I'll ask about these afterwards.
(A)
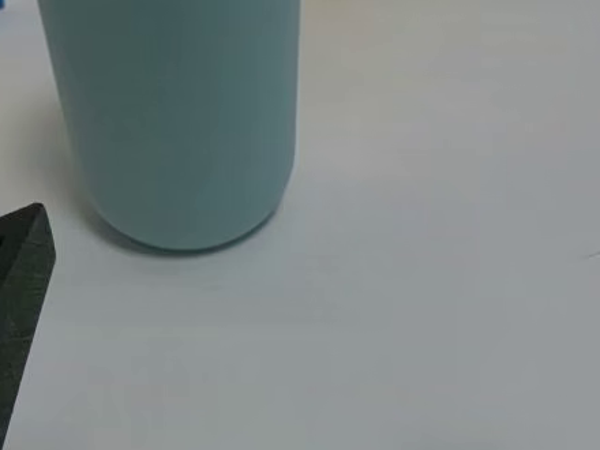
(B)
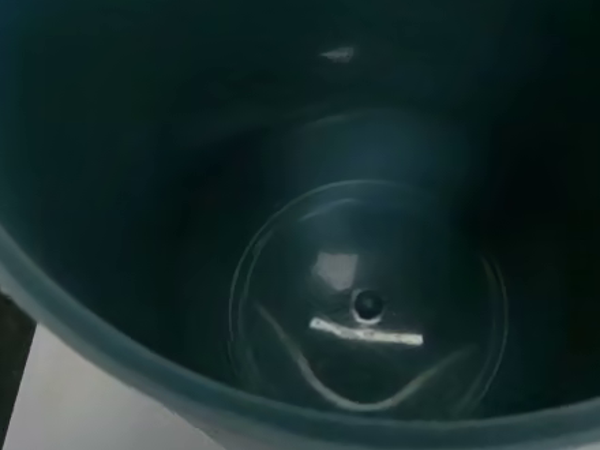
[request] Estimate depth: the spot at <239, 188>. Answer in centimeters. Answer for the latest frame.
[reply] about 13.6 cm
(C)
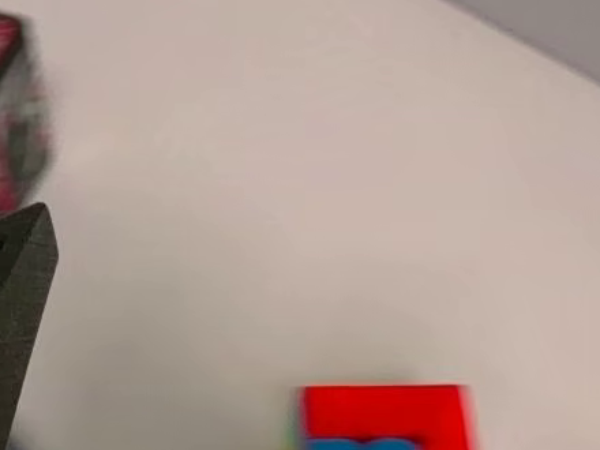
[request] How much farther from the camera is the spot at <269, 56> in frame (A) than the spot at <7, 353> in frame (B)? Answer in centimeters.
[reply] 12.9 cm
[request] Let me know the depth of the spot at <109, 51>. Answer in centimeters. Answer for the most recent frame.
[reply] about 43.5 cm
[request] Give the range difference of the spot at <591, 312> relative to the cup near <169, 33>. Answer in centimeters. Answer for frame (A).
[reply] about 4.0 cm
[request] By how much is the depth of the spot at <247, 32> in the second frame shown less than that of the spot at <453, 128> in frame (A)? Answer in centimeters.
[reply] 21.1 cm
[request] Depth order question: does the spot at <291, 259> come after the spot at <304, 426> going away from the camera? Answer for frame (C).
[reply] yes
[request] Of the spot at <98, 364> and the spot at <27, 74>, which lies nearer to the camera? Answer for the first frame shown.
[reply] the spot at <98, 364>
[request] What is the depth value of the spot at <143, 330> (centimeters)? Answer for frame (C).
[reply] about 35.0 cm
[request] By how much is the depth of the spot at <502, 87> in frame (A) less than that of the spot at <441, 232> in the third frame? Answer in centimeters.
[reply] 5.5 cm
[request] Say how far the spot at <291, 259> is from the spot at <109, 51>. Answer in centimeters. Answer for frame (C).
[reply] about 14.4 cm
